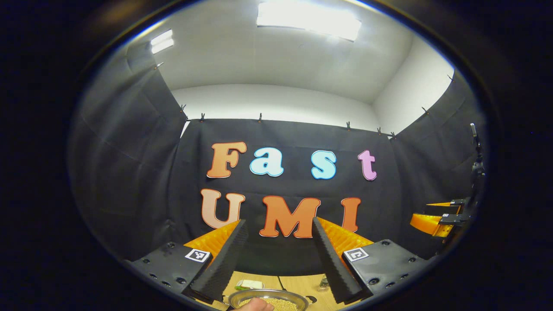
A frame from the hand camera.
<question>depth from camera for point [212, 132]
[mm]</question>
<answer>1187</answer>
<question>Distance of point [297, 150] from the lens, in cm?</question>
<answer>102.6</answer>
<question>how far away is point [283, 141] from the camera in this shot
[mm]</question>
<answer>1092</answer>
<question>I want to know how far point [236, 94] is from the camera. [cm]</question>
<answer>268.8</answer>
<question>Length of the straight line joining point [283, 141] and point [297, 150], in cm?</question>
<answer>15.7</answer>
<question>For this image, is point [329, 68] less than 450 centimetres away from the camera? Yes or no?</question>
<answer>Yes</answer>
